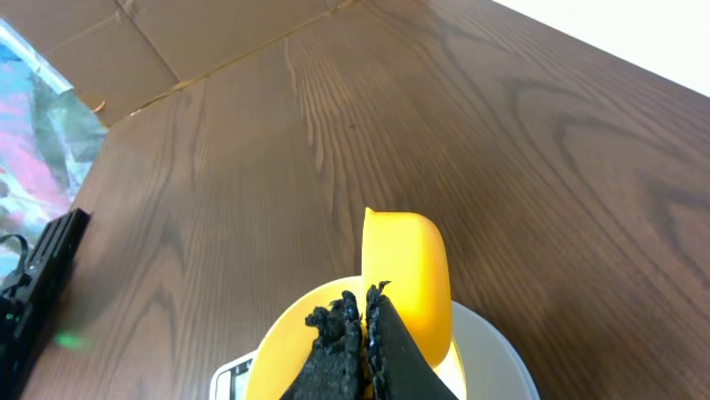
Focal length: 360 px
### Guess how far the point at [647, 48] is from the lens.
~34.9 cm

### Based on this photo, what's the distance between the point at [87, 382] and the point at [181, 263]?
~14.0 cm

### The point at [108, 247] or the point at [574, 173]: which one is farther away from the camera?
The point at [108, 247]

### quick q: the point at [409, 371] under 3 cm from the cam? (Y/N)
N

